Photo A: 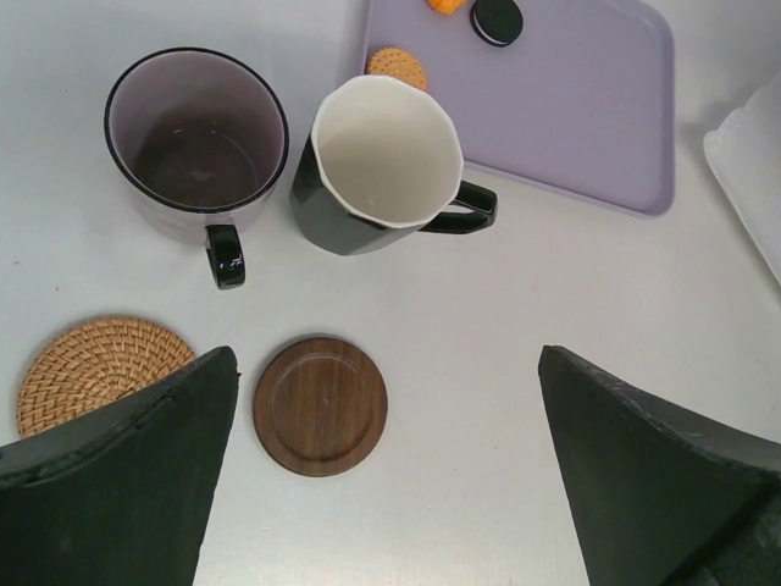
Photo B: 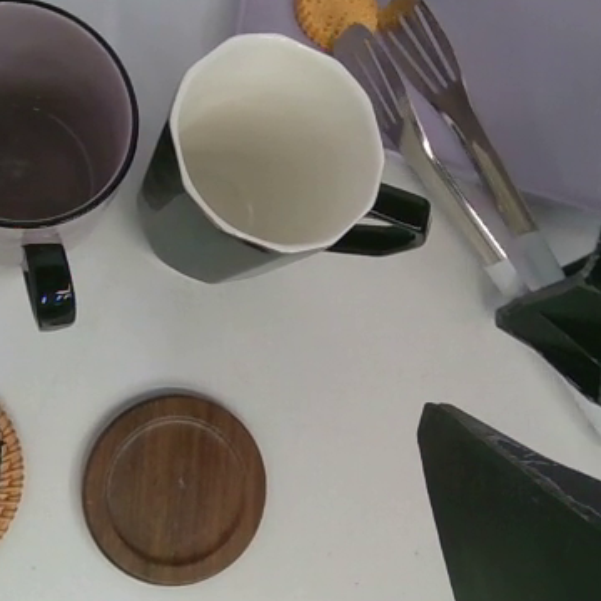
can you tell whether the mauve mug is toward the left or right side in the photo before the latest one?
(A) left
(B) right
A
